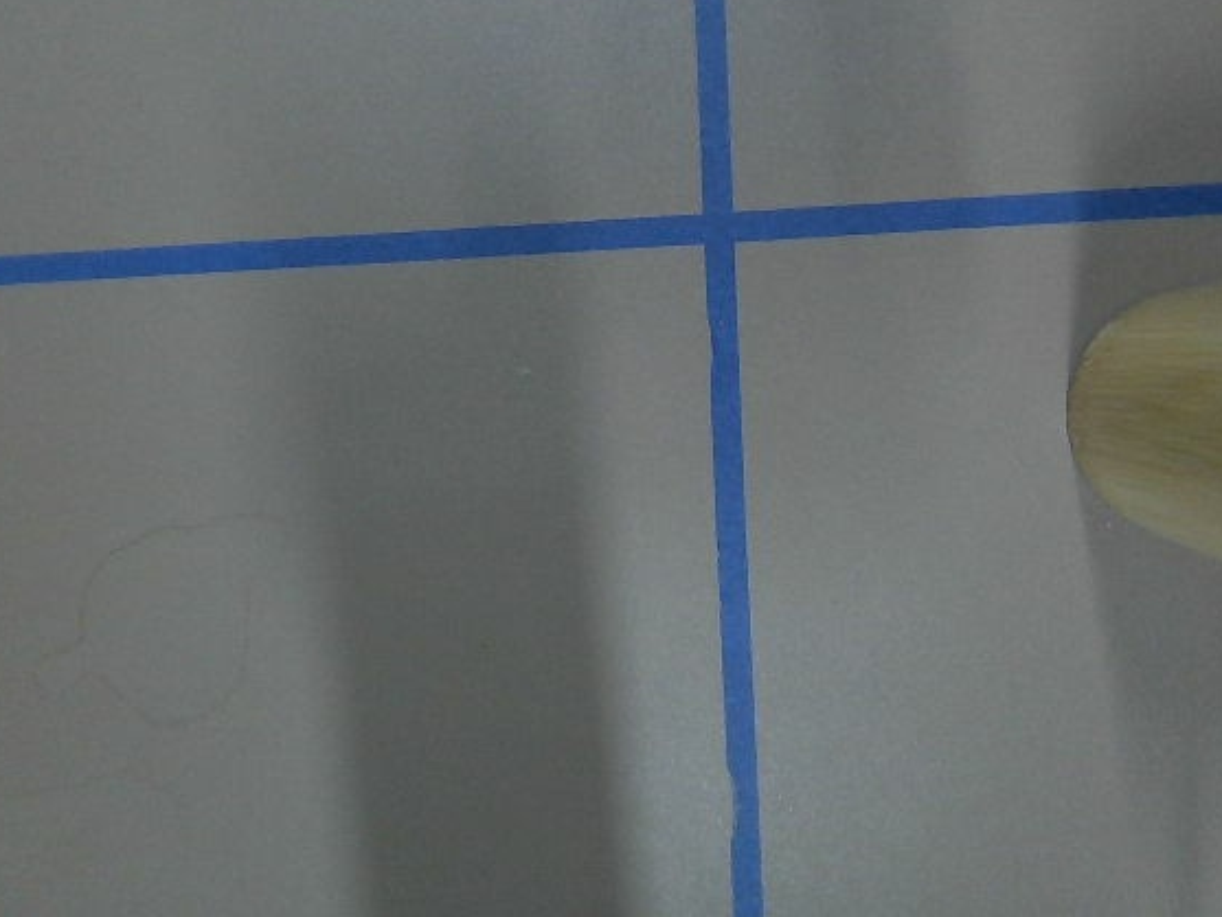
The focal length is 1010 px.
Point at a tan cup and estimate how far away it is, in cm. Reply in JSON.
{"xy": [1198, 395], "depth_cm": 24.4}
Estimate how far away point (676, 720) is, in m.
0.34
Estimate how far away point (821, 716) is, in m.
0.34
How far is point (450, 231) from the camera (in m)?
0.34
